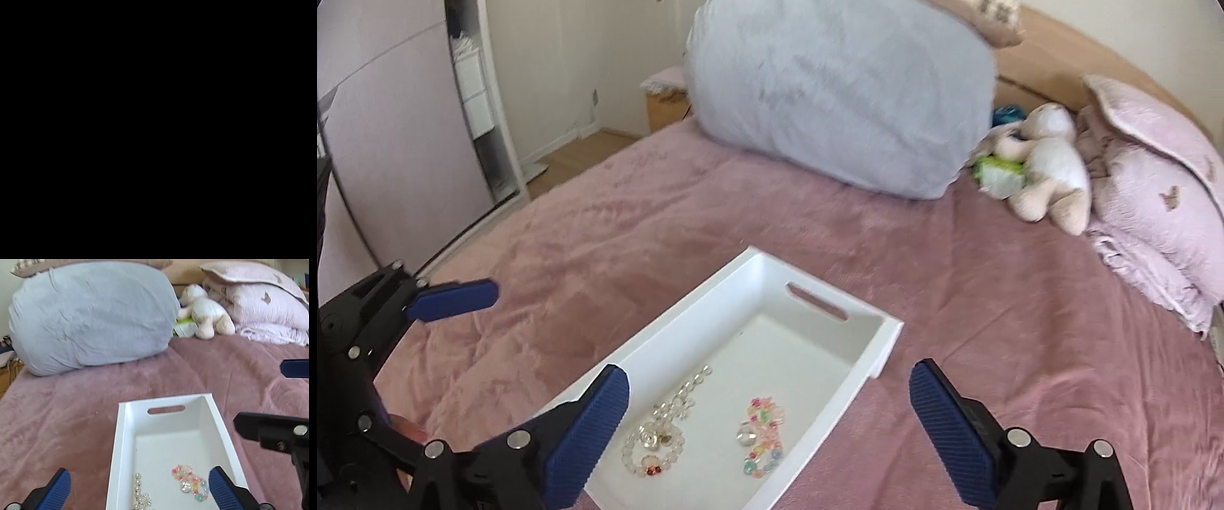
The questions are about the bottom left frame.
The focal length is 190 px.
which nearer the white tray near (124, 440) vs the big blue pillow near (93, 313): The white tray
the surface at (231, 372) or the surface at (285, 328) farther away: The surface at (285, 328)
z offset the plush toy near (207, 313) from the surface at (154, 314): 0.278 m
the surface at (261, 506) depth estimate: 0.064 m
the surface at (224, 495) depth estimate: 0.084 m
